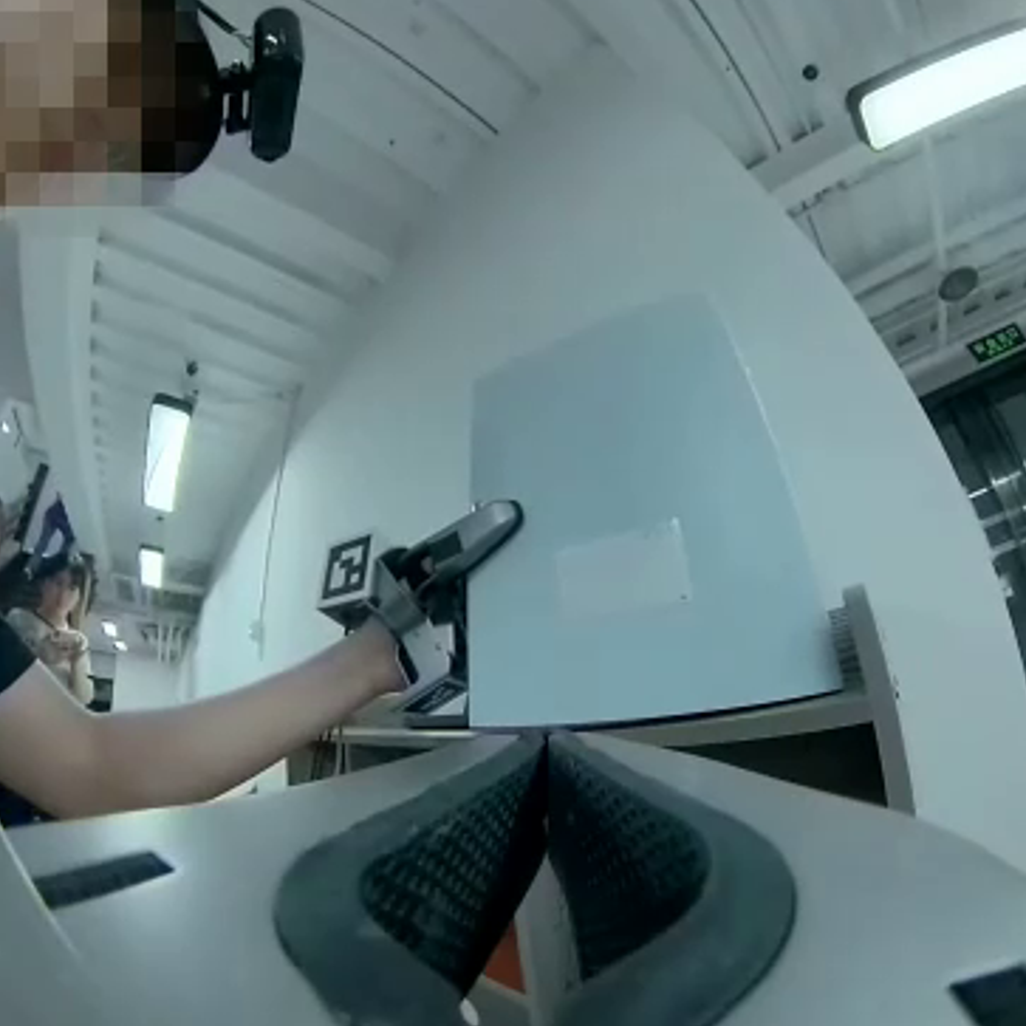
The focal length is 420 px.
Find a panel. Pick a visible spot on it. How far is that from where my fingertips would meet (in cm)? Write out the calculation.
Where the fingertips would meet: at (528, 729), depth ≈ 10.7 cm
Panel: at (640, 521), depth ≈ 30.4 cm
Forward = object depth - fingertip depth = 30.4 - 10.7 = 19.7 cm
Right of the fingertips ≈ 6.8 cm
Down from the fingertips ≈ -5.9 cm
Distance = √(forward² + right² + down²) = √(19.7² + 6.8² + (-5.9)²) = 21.7 cm
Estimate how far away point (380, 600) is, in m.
0.321
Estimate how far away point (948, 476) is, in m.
0.251
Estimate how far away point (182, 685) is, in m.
4.165
